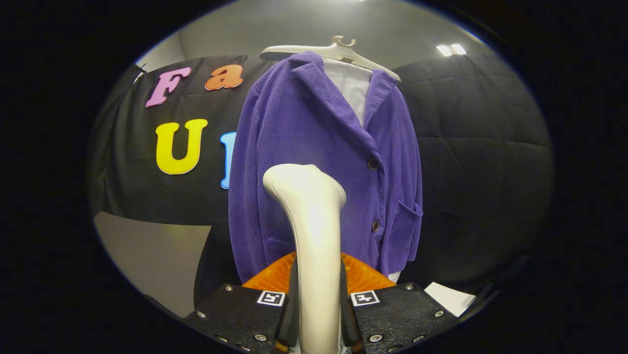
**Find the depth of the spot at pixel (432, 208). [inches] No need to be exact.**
about 24 inches

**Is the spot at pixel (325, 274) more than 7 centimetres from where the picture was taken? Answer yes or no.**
yes

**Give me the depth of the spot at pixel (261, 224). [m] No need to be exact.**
about 0.21 metres

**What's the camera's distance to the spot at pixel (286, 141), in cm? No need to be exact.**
about 22 centimetres

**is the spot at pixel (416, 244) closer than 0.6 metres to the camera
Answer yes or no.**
yes

